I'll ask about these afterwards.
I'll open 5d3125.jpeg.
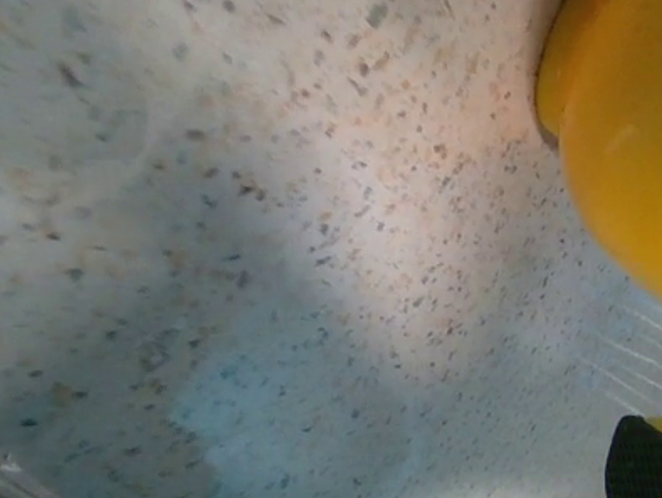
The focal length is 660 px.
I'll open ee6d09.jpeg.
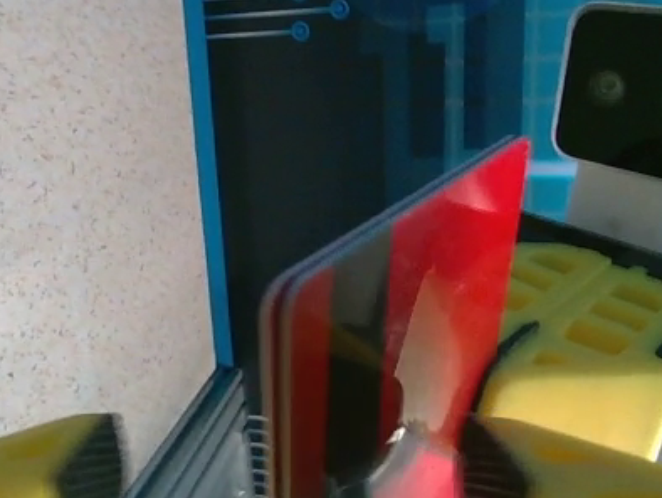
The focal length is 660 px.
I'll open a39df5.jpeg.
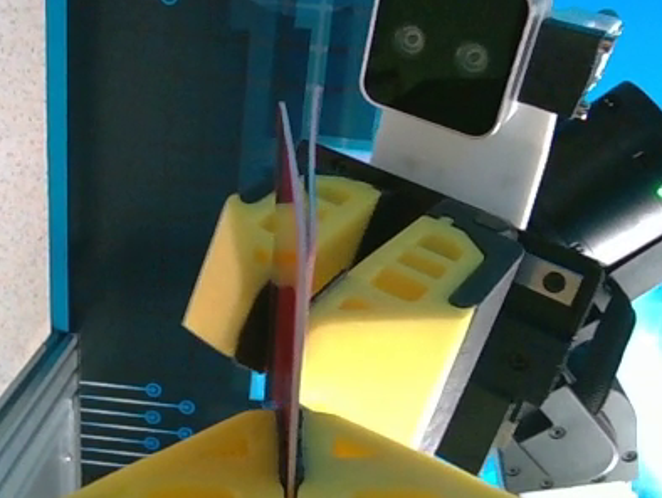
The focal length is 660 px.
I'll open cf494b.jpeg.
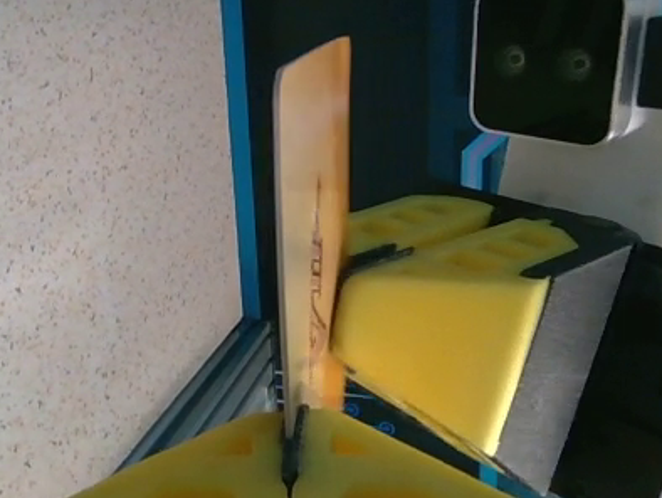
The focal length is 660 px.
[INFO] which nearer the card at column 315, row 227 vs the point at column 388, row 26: The card at column 315, row 227.
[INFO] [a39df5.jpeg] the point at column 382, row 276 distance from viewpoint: 5.5 inches.
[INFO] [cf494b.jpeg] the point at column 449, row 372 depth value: 4.8 inches.
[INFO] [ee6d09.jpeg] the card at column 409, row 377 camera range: 3.6 inches.
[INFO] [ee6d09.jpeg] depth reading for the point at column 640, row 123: 6.5 inches.
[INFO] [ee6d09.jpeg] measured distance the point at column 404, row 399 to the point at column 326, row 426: 0.7 inches.
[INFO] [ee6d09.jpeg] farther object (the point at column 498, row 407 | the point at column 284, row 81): The point at column 284, row 81.
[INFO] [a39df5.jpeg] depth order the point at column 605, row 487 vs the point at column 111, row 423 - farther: The point at column 111, row 423.
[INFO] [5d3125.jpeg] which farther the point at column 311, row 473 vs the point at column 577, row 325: The point at column 577, row 325.
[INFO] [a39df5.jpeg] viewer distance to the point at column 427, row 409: 5.3 inches.
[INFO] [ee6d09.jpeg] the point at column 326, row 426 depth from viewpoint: 3.0 inches.
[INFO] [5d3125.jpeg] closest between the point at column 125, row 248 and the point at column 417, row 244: The point at column 125, row 248.
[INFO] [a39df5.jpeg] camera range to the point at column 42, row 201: 22.6 inches.
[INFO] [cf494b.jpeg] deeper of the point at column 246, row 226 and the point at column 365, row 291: The point at column 246, row 226.
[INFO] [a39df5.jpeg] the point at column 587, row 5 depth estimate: 23.8 inches.
